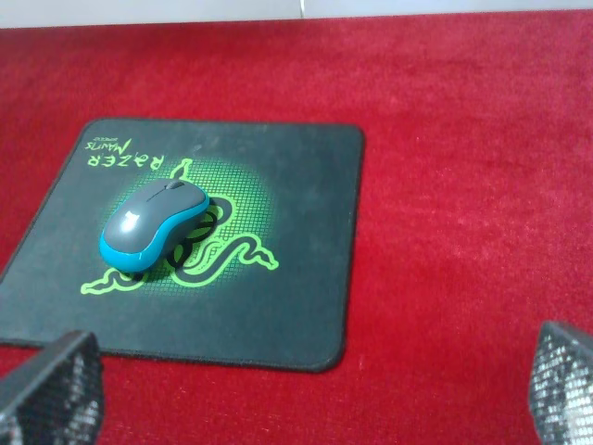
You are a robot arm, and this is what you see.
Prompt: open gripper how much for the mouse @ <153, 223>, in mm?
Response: 49 millimeters.

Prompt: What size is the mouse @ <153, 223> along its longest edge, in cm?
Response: 8.6 centimeters.

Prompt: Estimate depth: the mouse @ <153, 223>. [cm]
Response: 40.8 centimeters.

